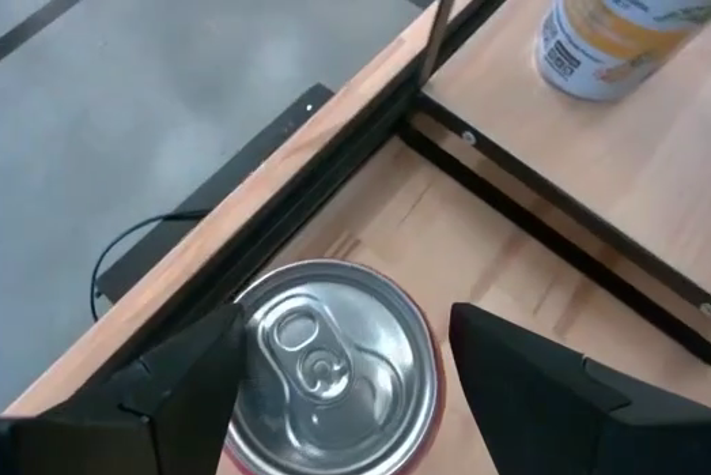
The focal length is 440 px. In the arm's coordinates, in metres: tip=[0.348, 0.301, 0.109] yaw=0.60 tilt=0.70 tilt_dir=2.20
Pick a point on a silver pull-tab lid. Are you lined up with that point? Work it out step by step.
Silver pull-tab lid: at (333, 366)
Spot straight below the gripper: (351, 325)
Error right in the image ≈ -0.005 m
Error up in the image ≈ -0.010 m
Image right, in the arm's axes = (cos(yaw), sin(yaw)) = (cos(0.60), sin(0.60)) = (0.825, 0.565)
Image up, in the arm's axes = (-sin(yaw), cos(yaw)) = (-0.565, 0.825)
Move = error right × image right + error up × image up = -0.005 × (0.825, 0.565) + (-0.010) × (-0.565, 0.825) = (0.002, -0.011) m
Target = tip + move = (0.348, 0.301) + (0.002, -0.011) = (0.350, 0.290) m
Distance to move = √(0.002² + (-0.011)²) = 0.011 m
Lined up (within 0.02 m)? 0.011 < 0.02, so yes
